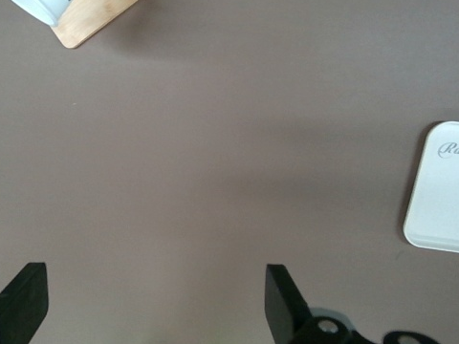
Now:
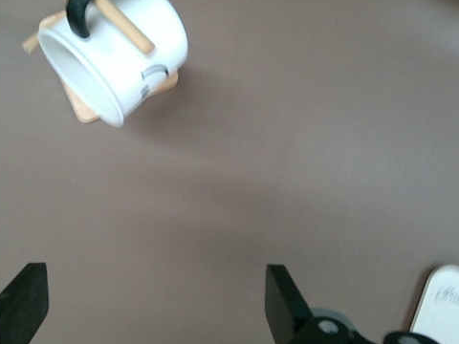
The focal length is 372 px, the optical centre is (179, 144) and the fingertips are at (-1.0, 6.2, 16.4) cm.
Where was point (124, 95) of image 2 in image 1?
out of view
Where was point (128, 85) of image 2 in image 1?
out of view
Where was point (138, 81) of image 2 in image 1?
out of view
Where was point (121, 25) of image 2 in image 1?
out of view
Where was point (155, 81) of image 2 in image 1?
out of view
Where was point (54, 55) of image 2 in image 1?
out of view
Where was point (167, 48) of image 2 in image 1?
out of view
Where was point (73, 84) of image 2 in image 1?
[21, 3]
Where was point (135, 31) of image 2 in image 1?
out of view
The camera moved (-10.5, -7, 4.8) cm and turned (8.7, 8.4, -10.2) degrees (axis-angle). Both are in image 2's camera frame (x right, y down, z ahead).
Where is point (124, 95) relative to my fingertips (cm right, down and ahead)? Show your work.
Same point in image 1: out of view, so can't triangulate
Depth ≈ 27.6 cm
Right of the camera = (x - centre x) * depth / focal length = (124 - 179) * 27.6 / 372 = -4.1 cm
Down from the camera = (y - centre y) * depth / focal length = (95 - 144) * 27.6 / 372 = -3.6 cm
From the fingertips = (right, down, depth) - fingertips = (-4.1, -3.6, 27.6) - (-1.0, 6.2, 16.4) = (-3.1, -9.8, 11.2) cm
Between the fingers? no
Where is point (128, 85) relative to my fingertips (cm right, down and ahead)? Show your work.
Same point in image 1: out of view, so can't triangulate
Depth ≈ 27.4 cm
Right of the camera = (x - centre x) * depth / focal length = (128 - 179) * 27.4 / 372 = -3.8 cm
Down from the camera = (y - centre y) * depth / focal length = (85 - 144) * 27.4 / 372 = -4.3 cm
From the fingertips = (right, down, depth) - fingertips = (-3.8, -4.3, 27.4) - (-1.0, 6.2, 16.4) = (-2.8, -10.5, 11.0) cm
Between the fingers? no
